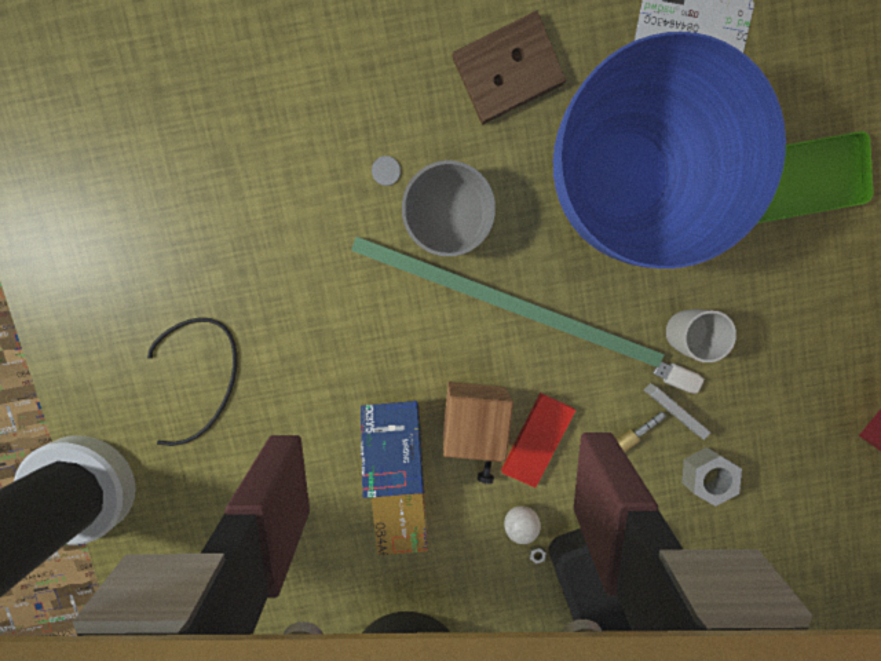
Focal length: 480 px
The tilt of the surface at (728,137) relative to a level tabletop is 65°.
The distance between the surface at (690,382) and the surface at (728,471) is 8 cm.
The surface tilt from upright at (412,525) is 90°.
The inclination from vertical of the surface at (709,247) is 8°.
